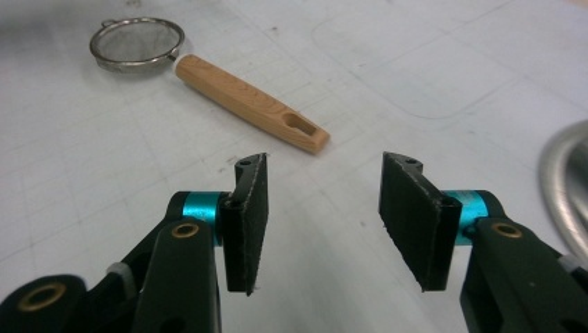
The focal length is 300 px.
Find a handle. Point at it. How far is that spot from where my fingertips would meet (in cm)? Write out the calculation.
Where the fingertips would meet: pixel (317, 183), depth ≈ 11.2 cm
Handle: pixel (243, 100), depth ≈ 18.9 cm
Forward = object depth - fingertip depth = 18.9 - 11.2 = 7.7 cm
Right of the fingertips ≈ -4.0 cm
Down from the fingertips ≈ -4.8 cm
Total distance = sqrt(forward^2 + right^2 + down^2) = sqrt(7.7^2 + (-4.0)^2 + (-4.8)^2) = 9.9 cm
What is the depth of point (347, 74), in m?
0.228
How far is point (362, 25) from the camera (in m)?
0.267
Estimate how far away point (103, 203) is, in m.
0.168
